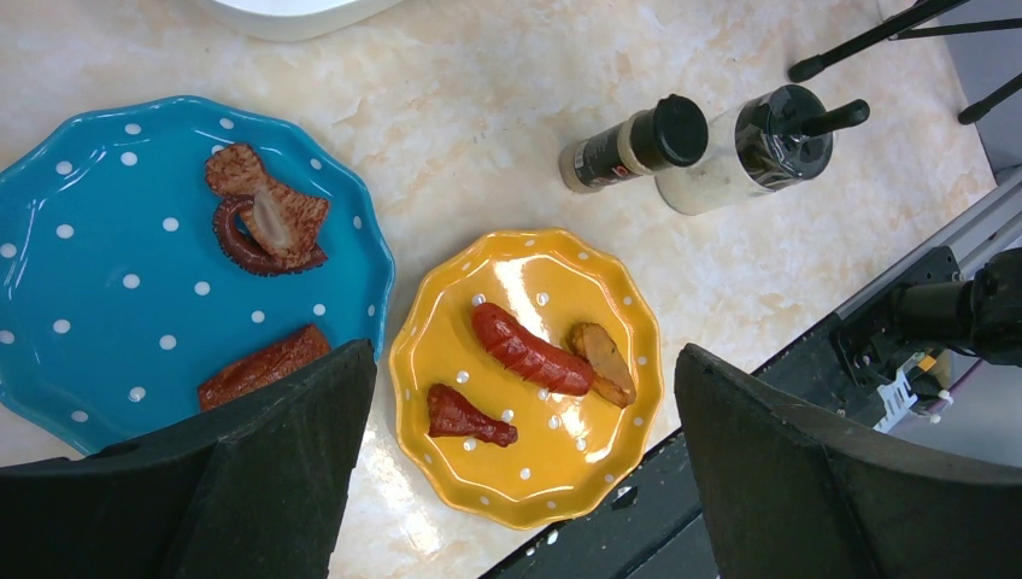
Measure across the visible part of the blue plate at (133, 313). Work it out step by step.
True size ≈ 14.6 cm
Edge pixels: (123, 108), (211, 375)
Apparent size = sqrt((211 - 123)^2 + (375 - 108)^2) = 281 px
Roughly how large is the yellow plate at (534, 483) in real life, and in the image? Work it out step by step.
True size ≈ 19.2 cm
Edge pixels: (511, 232), (542, 523)
Apparent size = sqrt((542 - 511)^2 + (523 - 232)^2) = 293 px
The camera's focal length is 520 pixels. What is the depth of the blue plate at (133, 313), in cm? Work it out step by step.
Depth = focal length * true size / apparent size = 520 * 14.6 / 281 = 27.0 cm
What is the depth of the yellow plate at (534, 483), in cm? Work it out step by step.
Depth = focal length * true size / apparent size = 520 * 19.2 / 293 = 34.1 cm
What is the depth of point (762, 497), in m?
0.095
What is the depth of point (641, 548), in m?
0.389
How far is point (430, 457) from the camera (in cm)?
32.1
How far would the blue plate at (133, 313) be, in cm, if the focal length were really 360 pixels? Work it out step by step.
Depth = focal length * true size / apparent size = 360 * 14.6 / 281 = 18.7 cm
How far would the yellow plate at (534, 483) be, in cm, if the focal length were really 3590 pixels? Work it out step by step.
Depth = focal length * true size / apparent size = 3590 * 19.2 / 293 = 235.2 cm
